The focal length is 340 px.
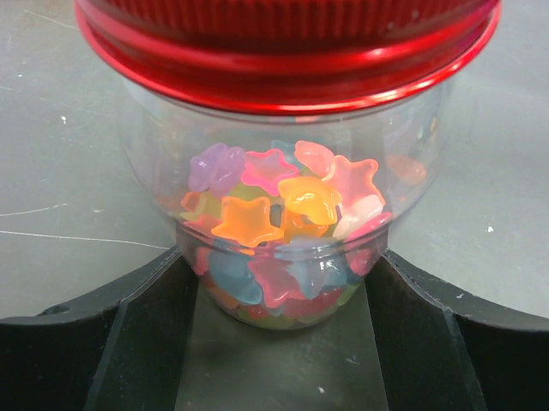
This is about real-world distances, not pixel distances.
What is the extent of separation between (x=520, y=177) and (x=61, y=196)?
241 millimetres

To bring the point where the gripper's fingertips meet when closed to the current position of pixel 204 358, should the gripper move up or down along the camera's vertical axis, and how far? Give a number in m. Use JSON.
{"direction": "down", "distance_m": 0.041}

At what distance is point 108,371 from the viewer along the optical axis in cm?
7.1

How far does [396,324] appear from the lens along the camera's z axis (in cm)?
10.4

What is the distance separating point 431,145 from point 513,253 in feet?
0.231

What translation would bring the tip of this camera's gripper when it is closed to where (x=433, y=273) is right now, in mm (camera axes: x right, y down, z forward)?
(69, 12, 2)

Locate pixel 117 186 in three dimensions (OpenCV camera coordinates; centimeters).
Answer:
(-8.3, -1.0, 17.0)

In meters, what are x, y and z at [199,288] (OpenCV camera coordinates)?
(-0.034, 0.035, 0.144)

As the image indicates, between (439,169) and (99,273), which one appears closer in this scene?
(99,273)

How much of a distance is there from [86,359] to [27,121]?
0.185m

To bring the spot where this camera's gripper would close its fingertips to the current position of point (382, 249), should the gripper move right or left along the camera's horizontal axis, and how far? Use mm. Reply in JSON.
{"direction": "right", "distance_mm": 39}

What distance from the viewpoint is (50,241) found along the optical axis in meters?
0.154

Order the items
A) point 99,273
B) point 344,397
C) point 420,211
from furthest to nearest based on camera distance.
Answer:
1. point 420,211
2. point 99,273
3. point 344,397

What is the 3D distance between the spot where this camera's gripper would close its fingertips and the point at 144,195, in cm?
7.5

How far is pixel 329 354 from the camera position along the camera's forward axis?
0.133 meters

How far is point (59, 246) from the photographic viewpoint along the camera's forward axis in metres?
0.153

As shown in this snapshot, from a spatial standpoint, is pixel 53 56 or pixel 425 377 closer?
pixel 425 377

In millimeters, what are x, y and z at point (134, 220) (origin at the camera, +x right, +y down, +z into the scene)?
(-70, 7, 161)

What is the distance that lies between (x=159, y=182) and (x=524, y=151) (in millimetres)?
203

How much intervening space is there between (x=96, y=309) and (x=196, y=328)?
0.067 m

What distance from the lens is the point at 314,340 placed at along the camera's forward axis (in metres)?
0.136

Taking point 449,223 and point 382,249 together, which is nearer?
point 382,249

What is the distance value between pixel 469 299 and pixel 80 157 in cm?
18.9

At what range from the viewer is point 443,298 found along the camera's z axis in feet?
0.272

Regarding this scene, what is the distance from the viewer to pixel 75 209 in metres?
0.163

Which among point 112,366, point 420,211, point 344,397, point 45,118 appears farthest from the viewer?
point 45,118

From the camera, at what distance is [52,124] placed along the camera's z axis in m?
0.190
